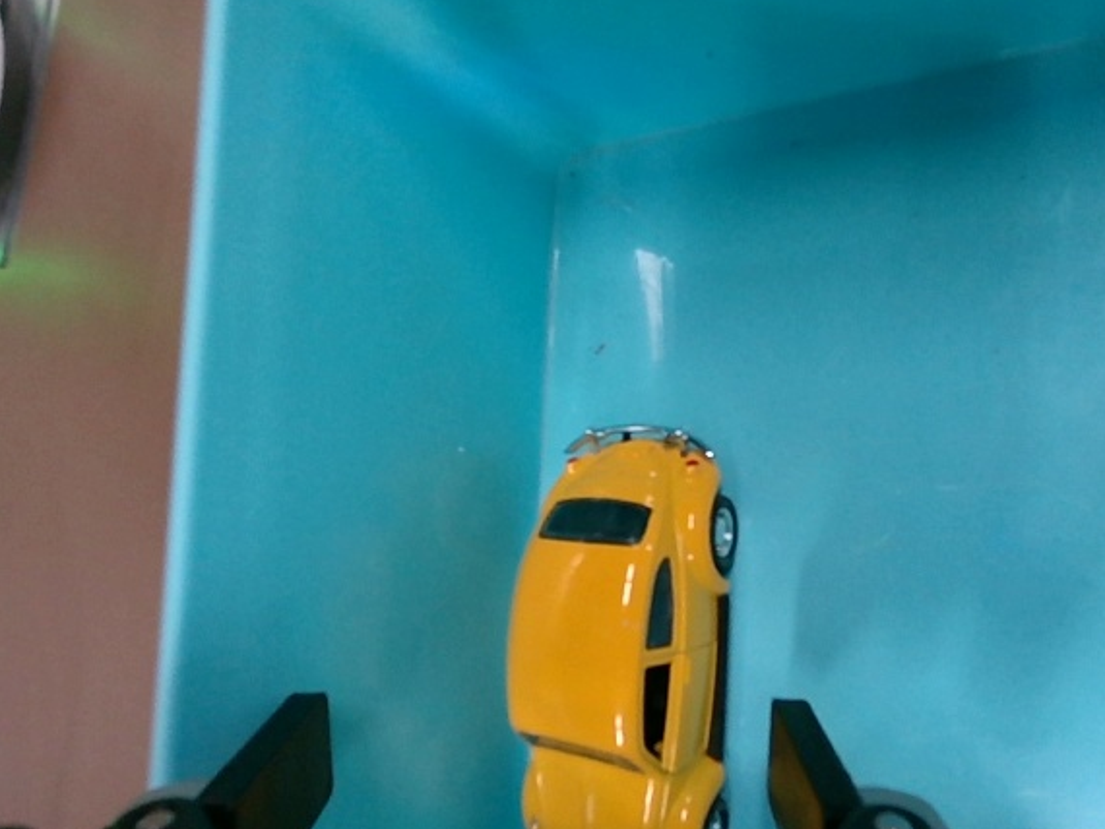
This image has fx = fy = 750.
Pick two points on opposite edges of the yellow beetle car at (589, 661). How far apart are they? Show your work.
True span ≈ 5.1 cm
Endpoints: (509, 660), (726, 664)
Apparent span = √((726 − 509)² + (664 − 660)²) = 217 px
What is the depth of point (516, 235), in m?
0.20
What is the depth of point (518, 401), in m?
0.20
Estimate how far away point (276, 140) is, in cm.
14.0
